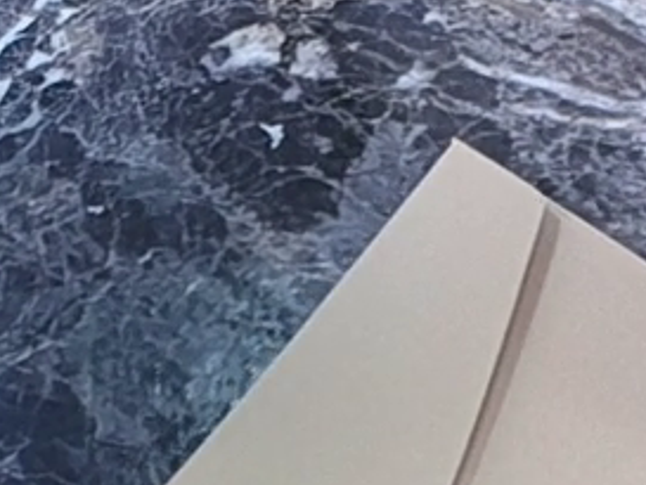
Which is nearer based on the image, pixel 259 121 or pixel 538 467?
pixel 538 467

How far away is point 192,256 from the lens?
5.12 inches

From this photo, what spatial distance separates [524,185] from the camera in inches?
4.54

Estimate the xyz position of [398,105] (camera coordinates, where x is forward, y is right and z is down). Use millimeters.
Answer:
(130, 13, -22)

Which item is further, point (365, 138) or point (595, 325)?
point (365, 138)

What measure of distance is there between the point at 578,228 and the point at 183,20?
0.092 meters

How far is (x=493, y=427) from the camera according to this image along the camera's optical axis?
9.9 centimetres

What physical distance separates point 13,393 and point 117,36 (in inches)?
3.15

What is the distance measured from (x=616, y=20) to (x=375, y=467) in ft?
0.261

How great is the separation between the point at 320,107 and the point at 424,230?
32mm

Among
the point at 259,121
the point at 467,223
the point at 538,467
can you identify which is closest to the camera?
the point at 538,467

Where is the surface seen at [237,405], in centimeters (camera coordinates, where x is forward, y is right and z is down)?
(11.3, -1.2, 2.3)

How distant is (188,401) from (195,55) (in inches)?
2.76

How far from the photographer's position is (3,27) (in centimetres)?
18.7

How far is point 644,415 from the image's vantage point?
9.4 cm

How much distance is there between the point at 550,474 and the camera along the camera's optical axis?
0.094 m

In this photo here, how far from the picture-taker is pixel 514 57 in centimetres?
12.7

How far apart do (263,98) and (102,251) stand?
0.039 metres

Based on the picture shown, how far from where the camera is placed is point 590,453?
0.094 metres

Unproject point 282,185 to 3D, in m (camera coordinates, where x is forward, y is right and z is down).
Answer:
(0.131, -0.006, -0.009)

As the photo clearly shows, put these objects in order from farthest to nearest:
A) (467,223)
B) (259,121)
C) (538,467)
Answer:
(259,121)
(467,223)
(538,467)

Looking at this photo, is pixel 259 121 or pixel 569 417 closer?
pixel 569 417

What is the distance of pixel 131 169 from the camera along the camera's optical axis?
14.5 centimetres
